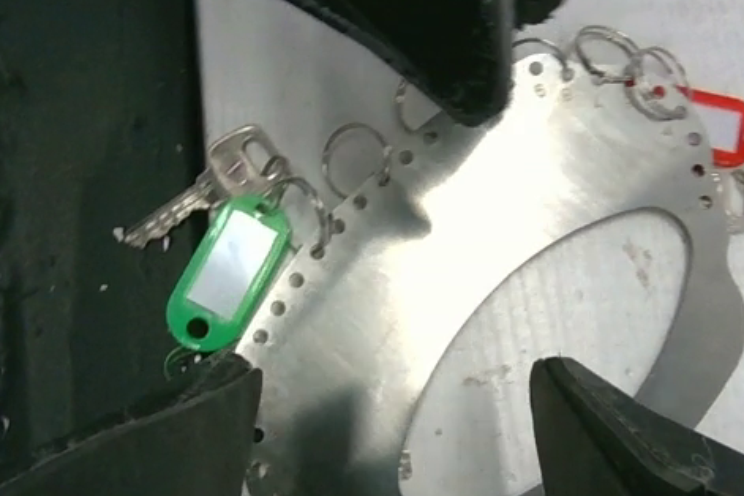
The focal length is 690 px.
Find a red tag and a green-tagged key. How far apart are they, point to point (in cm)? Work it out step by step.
Red tag: pixel (733, 124), depth ≈ 21.2 cm
Green-tagged key: pixel (236, 263), depth ≈ 20.2 cm
Gap in the image plane ≈ 15.8 cm
Depth gap = 21.2 - 20.2 = 1.0 cm
Straight-line distance = sqrt(gap in the image plane^2 + depth gap^2) = sqrt(15.8^2 + 1.0^2) = 15.8 cm
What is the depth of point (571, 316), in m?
0.204
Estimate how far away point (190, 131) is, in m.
0.214
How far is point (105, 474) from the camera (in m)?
0.081
